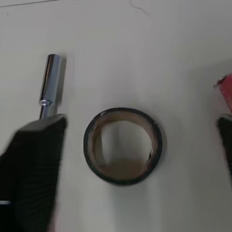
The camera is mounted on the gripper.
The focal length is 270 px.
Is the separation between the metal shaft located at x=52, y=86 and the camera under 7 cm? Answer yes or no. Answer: No
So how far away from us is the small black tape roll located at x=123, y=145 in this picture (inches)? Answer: It's about 5.9 in away.
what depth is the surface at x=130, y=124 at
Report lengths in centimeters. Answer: The surface at x=130, y=124 sits about 15.4 cm away.
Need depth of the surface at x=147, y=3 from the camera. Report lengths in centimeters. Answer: Approximately 18.9 cm.
